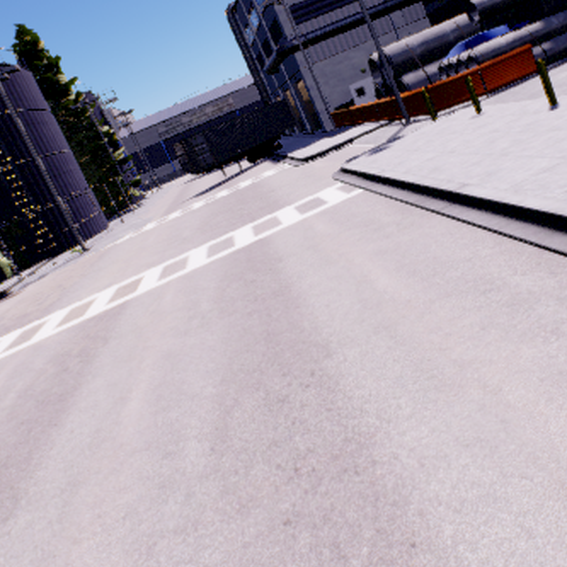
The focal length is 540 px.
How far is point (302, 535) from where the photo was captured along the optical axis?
418 cm

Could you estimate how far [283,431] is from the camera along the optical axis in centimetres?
549

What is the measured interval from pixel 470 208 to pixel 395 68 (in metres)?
21.5

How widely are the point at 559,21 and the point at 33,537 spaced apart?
84.1 ft

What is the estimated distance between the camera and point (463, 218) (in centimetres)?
848

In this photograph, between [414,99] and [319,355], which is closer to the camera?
[319,355]

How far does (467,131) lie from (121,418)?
11466mm

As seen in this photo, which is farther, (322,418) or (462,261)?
(462,261)

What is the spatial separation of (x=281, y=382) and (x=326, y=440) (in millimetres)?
1459

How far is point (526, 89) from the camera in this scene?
58.9 ft

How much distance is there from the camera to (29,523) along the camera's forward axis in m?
6.19

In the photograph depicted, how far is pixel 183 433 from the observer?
642 centimetres

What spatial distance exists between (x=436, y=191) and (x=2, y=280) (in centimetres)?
2925

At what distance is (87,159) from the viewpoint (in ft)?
157

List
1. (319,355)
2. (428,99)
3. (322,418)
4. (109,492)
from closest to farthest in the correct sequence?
(322,418), (109,492), (319,355), (428,99)

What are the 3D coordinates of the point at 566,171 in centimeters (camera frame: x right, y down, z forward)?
(432, -171, 776)

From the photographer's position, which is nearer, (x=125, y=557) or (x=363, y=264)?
(x=125, y=557)

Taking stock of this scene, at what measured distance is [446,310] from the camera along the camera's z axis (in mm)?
6140

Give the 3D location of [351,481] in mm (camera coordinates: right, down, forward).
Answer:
(547, 1460, 4424)

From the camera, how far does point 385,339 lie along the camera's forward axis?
244 inches

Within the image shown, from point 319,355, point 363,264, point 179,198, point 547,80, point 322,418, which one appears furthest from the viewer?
point 179,198

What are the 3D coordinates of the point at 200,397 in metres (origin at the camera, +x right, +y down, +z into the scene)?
(-0.97, 1.32, 7.06)

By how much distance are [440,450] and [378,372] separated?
1467mm
